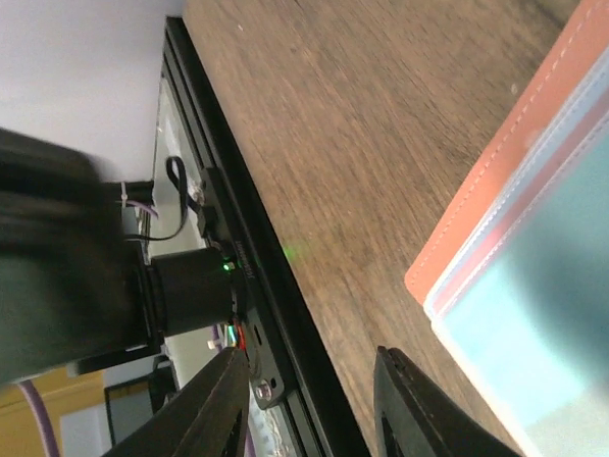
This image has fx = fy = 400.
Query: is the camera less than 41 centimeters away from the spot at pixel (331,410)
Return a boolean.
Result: true
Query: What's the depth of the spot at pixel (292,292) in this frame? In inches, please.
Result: 10.5 inches
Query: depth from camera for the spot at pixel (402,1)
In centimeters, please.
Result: 14.2 centimeters
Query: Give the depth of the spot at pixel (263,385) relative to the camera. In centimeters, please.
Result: 29.2 centimeters
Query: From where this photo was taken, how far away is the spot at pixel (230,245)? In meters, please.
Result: 0.313 meters
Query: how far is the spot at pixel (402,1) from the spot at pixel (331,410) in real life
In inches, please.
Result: 8.6 inches
